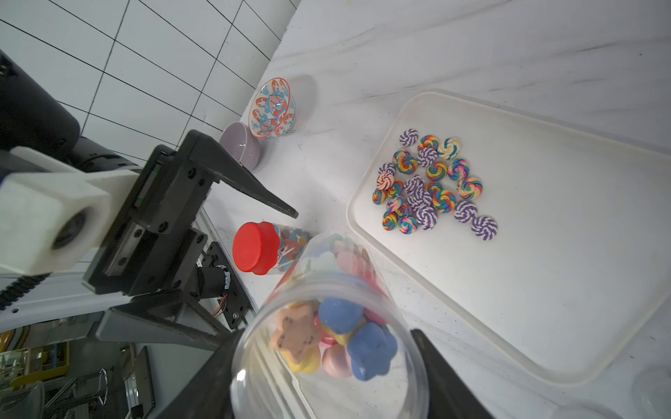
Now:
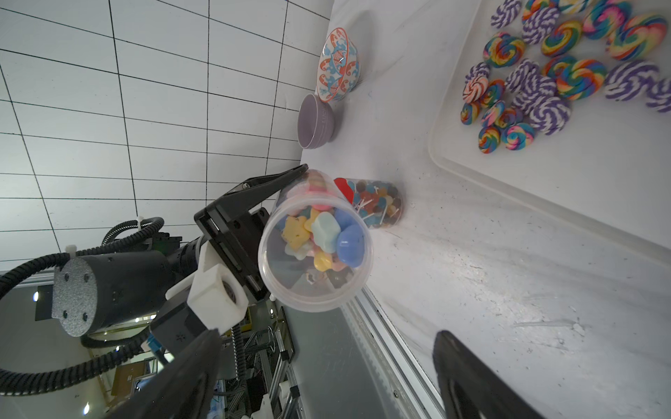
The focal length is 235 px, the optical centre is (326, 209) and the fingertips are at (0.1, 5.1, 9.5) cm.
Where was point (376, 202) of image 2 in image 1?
[297, 250]
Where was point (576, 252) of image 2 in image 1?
[431, 313]
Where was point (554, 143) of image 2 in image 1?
[427, 236]
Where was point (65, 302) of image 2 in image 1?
out of view
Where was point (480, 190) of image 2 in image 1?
[379, 256]
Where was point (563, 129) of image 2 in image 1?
[432, 229]
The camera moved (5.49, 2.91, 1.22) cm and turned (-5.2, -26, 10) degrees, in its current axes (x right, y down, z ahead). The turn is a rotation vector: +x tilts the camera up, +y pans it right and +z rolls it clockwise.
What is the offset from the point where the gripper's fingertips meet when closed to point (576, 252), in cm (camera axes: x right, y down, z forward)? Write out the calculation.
Same point in image 1: (431, 313)
Lens distortion: small
Without the rotation = (431, 313) rotated by (5.2, 26, -10) degrees = (622, 288)
Parallax in x = 622 - 576 = 46 px
Pixels from centre = 622 - 326 = 296 px
Depth = (focal length * move right - pixels from centre * move ahead) / parallax = (235 * 5.49 - 296 * 1.22) / 46 = (1290.15 - 361.12) / 46 = 929.03 / 46 = 20.2 cm
Right of the camera ≈ 21.6 cm
Down from the camera ≈ 3.5 cm
From the fingertips = (right, down, depth) - fingertips = (21.6, 3.5, 20.2) - (0.1, 5.1, 9.5) = (21.5, -1.6, 10.7) cm
Between the fingers? no
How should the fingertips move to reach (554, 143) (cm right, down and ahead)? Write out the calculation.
Same point in image 1: (427, 236)
Lens distortion: small
Without the rotation = (427, 236) rotated by (5.2, 26, -10) degrees = (600, 184)
Parallax in x = 600 - 554 = 46 px
Pixels from centre = 600 - 326 = 274 px
Depth = (focal length * move right - pixels from centre * move ahead) / parallax = (235 * 5.49 - 274 * 1.22) / 46 = (1290.15 - 334.28) / 46 = 955.87 / 46 = 20.8 cm
Right of the camera ≈ 20.3 cm
Down from the camera ≈ -5.5 cm
From the fingertips = (right, down, depth) - fingertips = (20.3, -5.5, 20.8) - (0.1, 5.1, 9.5) = (20.2, -10.6, 11.3) cm
Between the fingers? no
